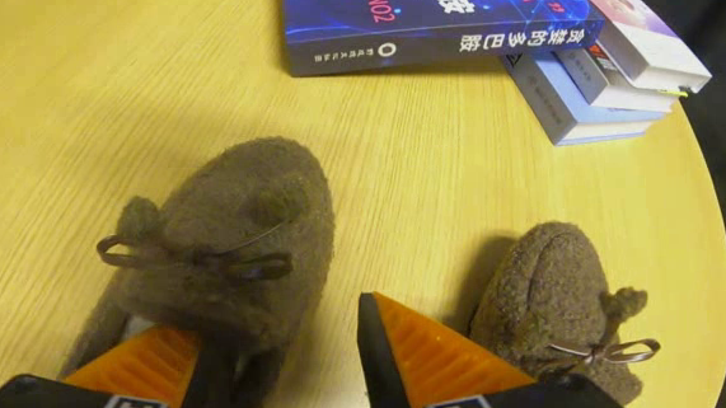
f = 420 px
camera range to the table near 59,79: 235 mm
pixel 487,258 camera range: 257 mm
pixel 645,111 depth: 342 mm
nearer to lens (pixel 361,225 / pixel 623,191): pixel 361,225
